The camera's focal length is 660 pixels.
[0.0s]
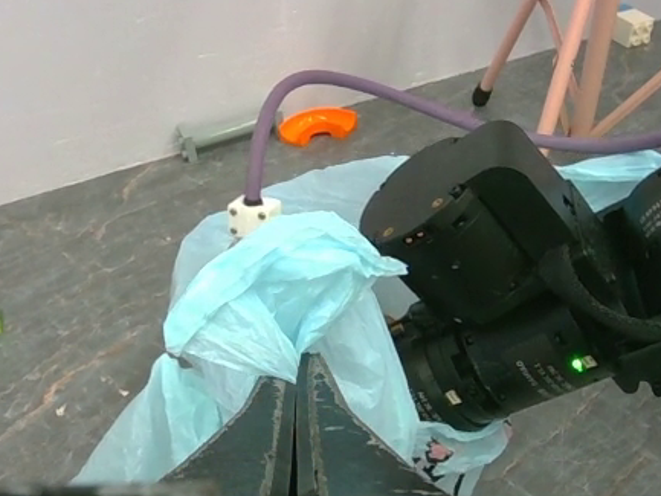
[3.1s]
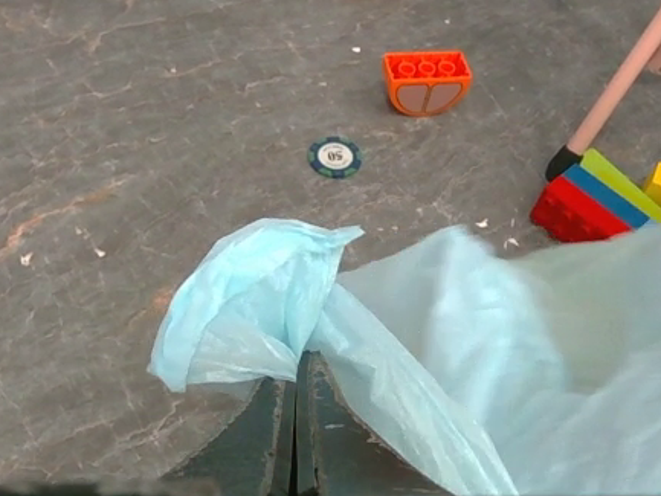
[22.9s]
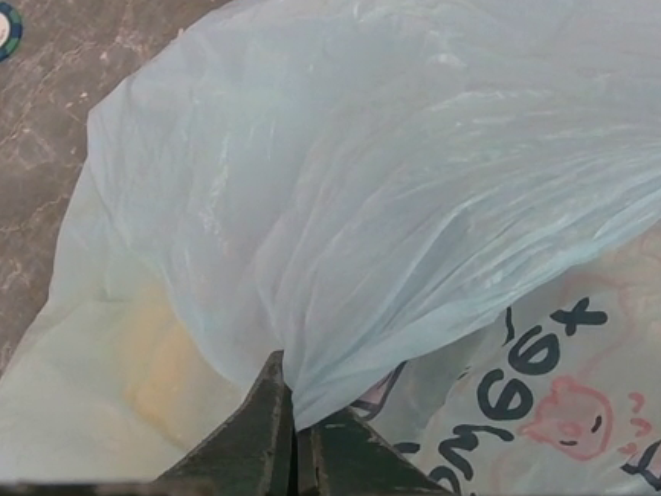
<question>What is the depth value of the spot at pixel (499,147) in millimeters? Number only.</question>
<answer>125</answer>
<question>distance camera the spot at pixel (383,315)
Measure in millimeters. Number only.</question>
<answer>118</answer>
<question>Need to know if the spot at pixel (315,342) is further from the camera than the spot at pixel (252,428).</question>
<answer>Yes</answer>
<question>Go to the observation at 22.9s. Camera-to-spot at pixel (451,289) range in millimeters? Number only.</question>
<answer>118</answer>
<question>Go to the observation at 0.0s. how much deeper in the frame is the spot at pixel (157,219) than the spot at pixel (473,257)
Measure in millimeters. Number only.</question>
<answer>410</answer>
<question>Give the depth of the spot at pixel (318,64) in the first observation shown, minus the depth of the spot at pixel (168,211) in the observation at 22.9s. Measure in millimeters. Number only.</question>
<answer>580</answer>
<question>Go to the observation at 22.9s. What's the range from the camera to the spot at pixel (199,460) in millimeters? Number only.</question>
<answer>85</answer>
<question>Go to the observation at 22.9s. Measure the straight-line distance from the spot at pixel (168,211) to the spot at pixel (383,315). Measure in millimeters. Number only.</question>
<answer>91</answer>
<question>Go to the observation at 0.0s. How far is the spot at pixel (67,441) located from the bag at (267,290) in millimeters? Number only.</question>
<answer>385</answer>
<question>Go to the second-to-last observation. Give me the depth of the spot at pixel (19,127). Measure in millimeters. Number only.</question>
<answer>490</answer>
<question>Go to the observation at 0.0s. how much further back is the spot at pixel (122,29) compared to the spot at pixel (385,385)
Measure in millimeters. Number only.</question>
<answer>505</answer>
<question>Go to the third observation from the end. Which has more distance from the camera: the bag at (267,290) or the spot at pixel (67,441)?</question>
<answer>spot at pixel (67,441)</answer>
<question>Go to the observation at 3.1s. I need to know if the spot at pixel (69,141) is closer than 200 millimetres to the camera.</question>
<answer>No</answer>
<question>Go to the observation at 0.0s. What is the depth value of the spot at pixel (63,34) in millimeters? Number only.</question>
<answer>639</answer>
